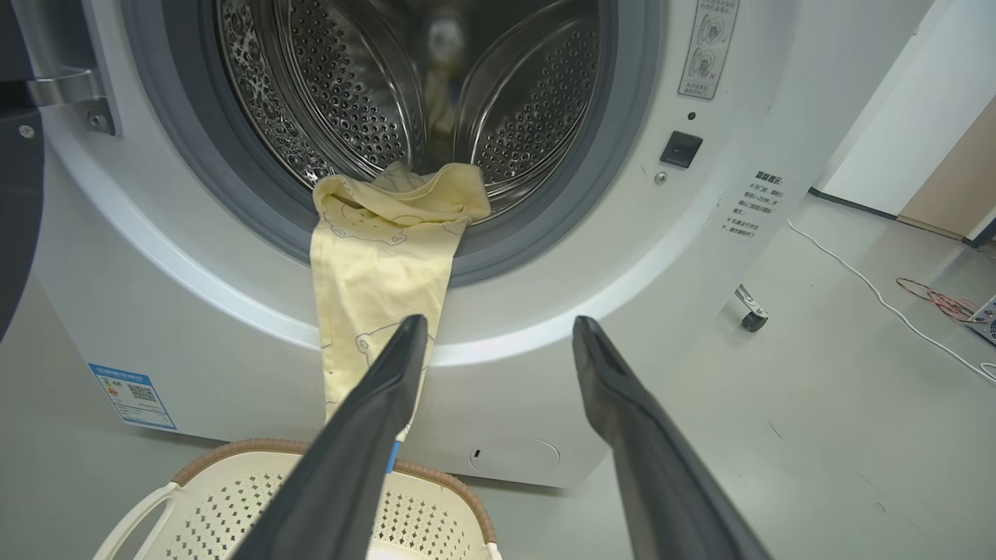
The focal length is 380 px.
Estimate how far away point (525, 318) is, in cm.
34.4
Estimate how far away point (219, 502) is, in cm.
33.9
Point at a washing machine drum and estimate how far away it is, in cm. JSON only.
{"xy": [361, 72], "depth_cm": 54.9}
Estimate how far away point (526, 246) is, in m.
0.31
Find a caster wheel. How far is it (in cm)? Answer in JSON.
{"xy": [752, 321], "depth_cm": 95.2}
